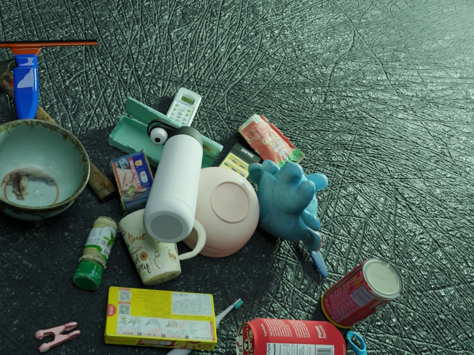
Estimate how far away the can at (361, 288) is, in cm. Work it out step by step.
Opposite edges: (326, 317), (395, 267)
Physical span ≈ 13.1 cm
Apparent span = √((395 - 326)² + (317 - 267)²) = 85 px
Focal length ≈ 510 px
Depth = focal length × physical span / apparent span = 510 × 13.1 / 85 = 78.6 cm
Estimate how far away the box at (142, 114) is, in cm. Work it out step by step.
Opposite edges: (119, 119), (211, 165)
Physical span ≈ 17.8 cm
Apparent span = √((211 - 119)² + (165 - 119)²) = 103 px
Depth = focal length × physical span / apparent span = 510 × 17.8 / 103 = 88.1 cm
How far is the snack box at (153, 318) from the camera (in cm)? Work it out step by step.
Opposite edges: (106, 314), (215, 323)
Physical span ≈ 15.3 cm
Apparent span = √((215 - 106)² + (323 - 314)²) = 109 px
Depth = focal length × physical span / apparent span = 510 × 15.3 / 109 = 71.6 cm
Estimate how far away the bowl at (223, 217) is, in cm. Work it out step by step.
Opposite edges: (224, 167), (224, 257)
Physical span ≈ 14.3 cm
Apparent span = 257 - 167 = 90 px
Depth = focal length × physical span / apparent span = 510 × 14.3 / 90 = 81.0 cm
